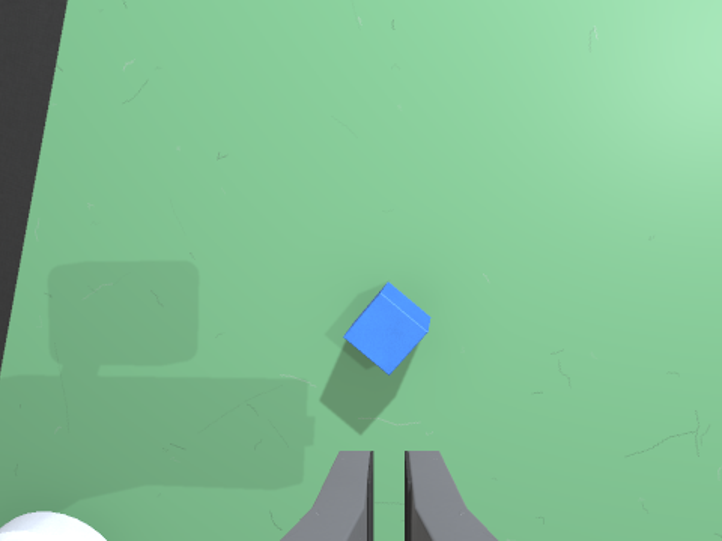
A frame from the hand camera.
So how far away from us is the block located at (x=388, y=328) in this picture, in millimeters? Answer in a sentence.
The block located at (x=388, y=328) sits 228 mm from the camera.
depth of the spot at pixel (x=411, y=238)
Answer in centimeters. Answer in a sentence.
The spot at pixel (x=411, y=238) lies at roughly 25 cm from the camera.
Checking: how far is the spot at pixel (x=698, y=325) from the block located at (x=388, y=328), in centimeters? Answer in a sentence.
The spot at pixel (x=698, y=325) and the block located at (x=388, y=328) are 14 cm apart.
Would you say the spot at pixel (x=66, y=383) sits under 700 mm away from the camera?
Yes.
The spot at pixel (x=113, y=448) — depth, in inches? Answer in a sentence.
In this image, the depth of the spot at pixel (x=113, y=448) is roughly 11 in.
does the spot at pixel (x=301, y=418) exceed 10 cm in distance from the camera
Yes.
